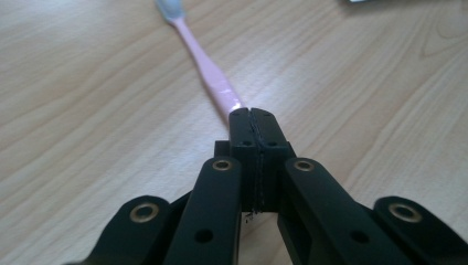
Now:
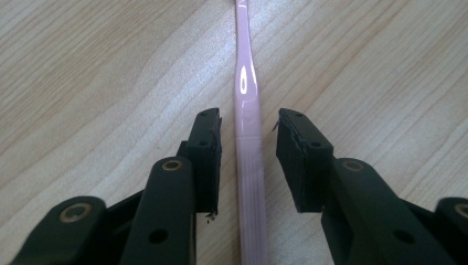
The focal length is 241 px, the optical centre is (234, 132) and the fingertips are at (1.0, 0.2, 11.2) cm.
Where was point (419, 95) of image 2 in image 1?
[343, 102]
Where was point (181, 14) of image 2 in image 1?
[135, 36]
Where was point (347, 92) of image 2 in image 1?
[277, 97]
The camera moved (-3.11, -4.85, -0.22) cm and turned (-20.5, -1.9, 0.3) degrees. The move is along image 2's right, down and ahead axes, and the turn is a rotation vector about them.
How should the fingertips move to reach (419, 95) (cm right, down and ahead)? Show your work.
In image 1: (343, 102)
Lens distortion: small
Without the rotation = (343, 102) rotated by (20.5, 1.9, -0.3) degrees = (366, 4)
Parallax in y = 4 - 95 = -91 px
Pixels from centre = 4 - 132 = -128 px
Depth = (focal length × move down - pixels from centre × move ahead) / parallax = (241 × (-4.85) - (-128) × (-0.22)) / (-91) = (-1168.85 - 28.16) / (-91) = -1197.01 / (-91) = 13.2 cm
Right of the camera ≈ 10.3 cm
Down from the camera ≈ -2.1 cm
Offset = (right, down, depth) - fingertips = (10.3, -2.1, 13.2) - (1.0, 0.2, 11.2) = (9.3, -2.3, 2.0) cm
Would closing now pinch that exact spot? no
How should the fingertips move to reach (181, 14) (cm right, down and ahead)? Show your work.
In image 1: (135, 36)
Lens distortion: small
Without the rotation = (135, 36) rotated by (20.5, 1.9, -0.3) degrees = (120, -83)
Parallax in y = -83 - 14 = -97 px
Pixels from centre = -83 - 132 = -215 px
Depth = (focal length × move down - pixels from centre × move ahead) / parallax = (241 × (-4.85) - (-215) × (-0.22)) / (-97) = (-1168.85 - 47.3) / (-97) = -1216.15 / (-97) = 12.5 cm
Right of the camera = (x - centre x) × depth / focal length = (181 - 234) × 12.5 / 241 = -2.7 cm
Down from the camera = (y - centre y) × depth / focal length = (14 - 132) × 12.5 / 241 = -6.1 cm
Offset = (right, down, depth) - fingertips = (-2.7, -6.1, 12.5) - (1.0, 0.2, 11.2) = (-3.7, -6.3, 1.3) cm
Would closing now pinch that exact spot? no
